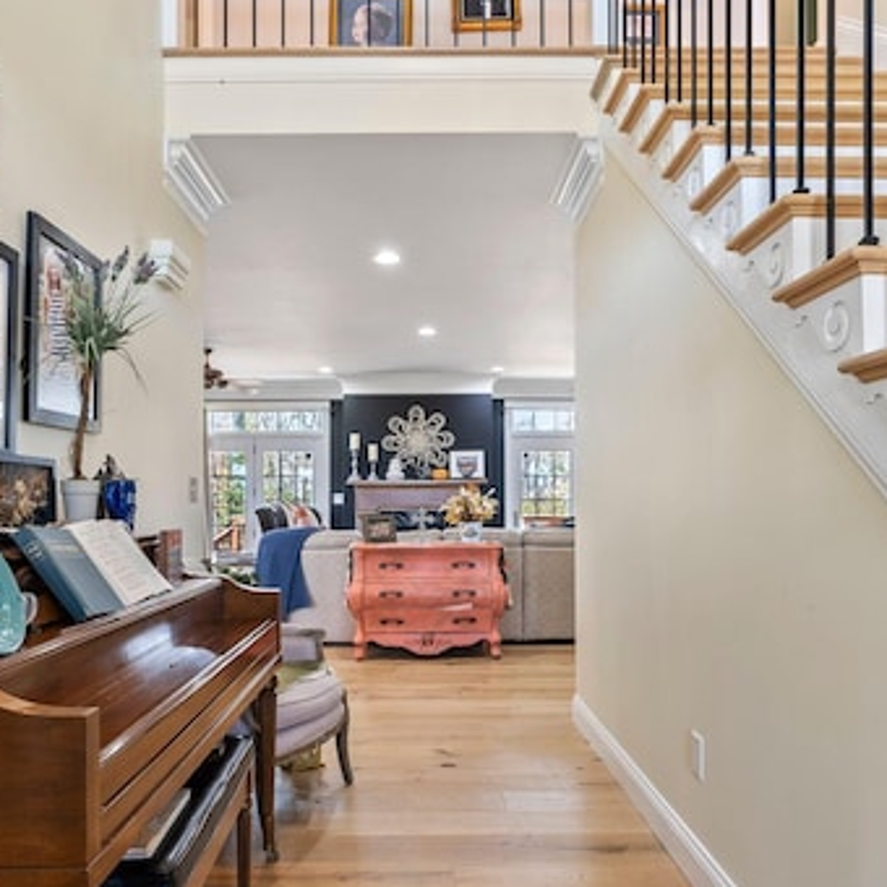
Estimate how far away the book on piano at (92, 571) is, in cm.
157.1
